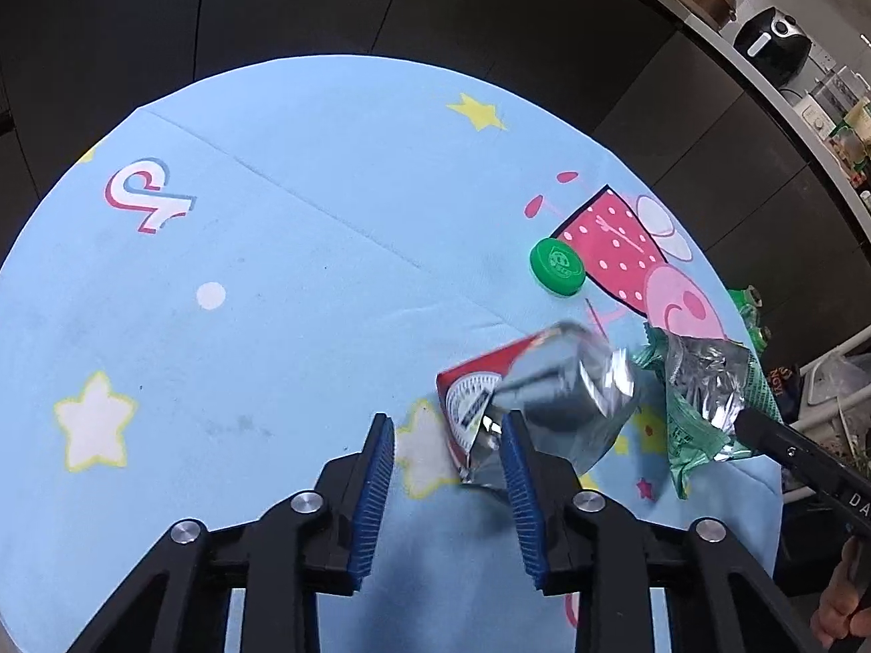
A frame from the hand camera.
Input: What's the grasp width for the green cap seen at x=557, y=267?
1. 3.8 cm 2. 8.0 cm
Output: 1.
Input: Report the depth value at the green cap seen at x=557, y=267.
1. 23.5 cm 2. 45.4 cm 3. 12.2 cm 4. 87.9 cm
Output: 1.
